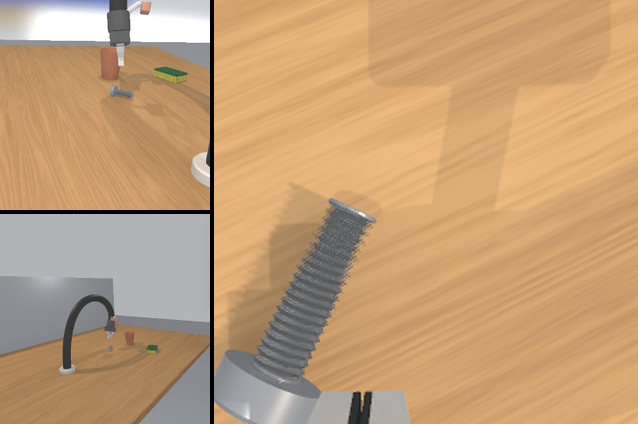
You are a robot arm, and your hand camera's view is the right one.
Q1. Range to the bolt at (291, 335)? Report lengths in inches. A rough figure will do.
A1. Approximately 8 inches.

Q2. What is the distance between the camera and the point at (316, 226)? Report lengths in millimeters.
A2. Maybe 225 millimeters.

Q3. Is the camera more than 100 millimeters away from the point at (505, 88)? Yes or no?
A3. Yes.

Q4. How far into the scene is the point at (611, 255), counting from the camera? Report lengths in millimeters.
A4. The camera is 253 millimeters from the point at (611, 255).

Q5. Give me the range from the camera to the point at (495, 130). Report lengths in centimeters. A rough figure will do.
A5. 24 centimeters, roughly.

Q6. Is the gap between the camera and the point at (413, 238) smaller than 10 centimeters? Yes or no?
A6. No.

